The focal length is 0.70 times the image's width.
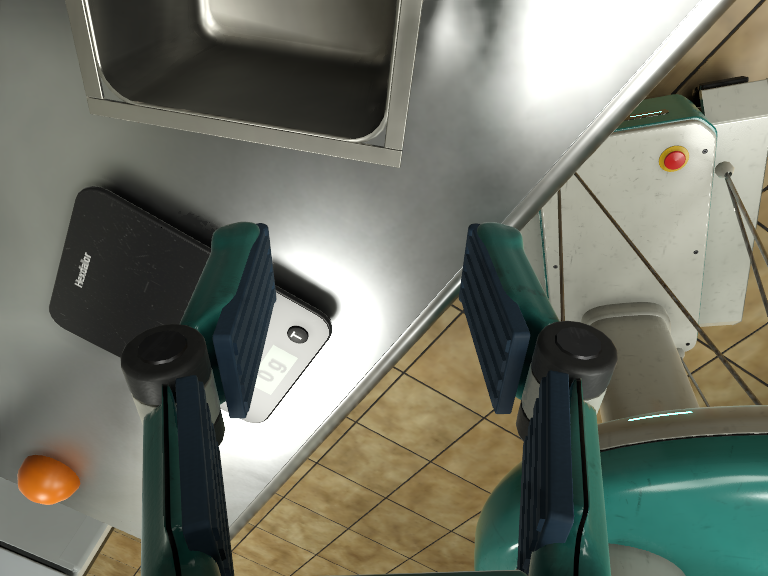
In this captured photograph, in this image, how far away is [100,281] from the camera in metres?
0.45

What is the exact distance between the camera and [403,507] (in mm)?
2091

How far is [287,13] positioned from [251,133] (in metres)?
0.10

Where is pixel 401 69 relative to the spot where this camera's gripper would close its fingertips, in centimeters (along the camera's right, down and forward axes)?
(1.1, -9.6, 10.0)

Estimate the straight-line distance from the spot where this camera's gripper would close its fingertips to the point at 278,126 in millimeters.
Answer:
156

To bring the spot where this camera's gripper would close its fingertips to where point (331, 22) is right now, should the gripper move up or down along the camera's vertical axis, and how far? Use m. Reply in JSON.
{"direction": "up", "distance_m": 0.156}

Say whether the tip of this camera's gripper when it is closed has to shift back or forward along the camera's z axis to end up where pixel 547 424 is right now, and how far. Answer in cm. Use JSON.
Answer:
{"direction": "back", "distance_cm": 4.7}

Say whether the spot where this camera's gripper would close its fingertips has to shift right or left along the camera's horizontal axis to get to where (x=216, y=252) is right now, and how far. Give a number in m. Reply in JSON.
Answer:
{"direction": "left", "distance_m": 0.036}

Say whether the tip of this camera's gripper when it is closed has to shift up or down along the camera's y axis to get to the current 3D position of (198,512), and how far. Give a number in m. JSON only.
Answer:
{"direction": "down", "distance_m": 0.030}

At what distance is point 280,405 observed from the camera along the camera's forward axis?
0.53 metres

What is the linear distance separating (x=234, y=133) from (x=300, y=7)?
4.02 inches

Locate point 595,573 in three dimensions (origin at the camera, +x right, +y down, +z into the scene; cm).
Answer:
(3.0, 4.0, 7.6)

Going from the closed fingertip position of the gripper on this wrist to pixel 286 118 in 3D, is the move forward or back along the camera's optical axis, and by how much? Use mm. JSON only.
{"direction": "forward", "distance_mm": 131}

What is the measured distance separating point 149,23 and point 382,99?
0.13 meters

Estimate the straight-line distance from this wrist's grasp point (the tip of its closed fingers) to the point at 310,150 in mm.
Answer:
150

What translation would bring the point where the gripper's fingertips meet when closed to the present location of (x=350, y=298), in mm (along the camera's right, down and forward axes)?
(-24, 8, 304)

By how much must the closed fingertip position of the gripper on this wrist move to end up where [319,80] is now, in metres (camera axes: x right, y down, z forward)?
(-0.033, -0.117, 0.169)

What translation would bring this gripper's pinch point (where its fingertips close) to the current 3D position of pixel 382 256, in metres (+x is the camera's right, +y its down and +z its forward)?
(0.002, -0.024, 0.274)

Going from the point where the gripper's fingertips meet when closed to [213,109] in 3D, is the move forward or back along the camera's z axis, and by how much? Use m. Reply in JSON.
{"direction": "forward", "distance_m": 0.131}

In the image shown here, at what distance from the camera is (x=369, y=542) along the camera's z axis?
228.4 cm
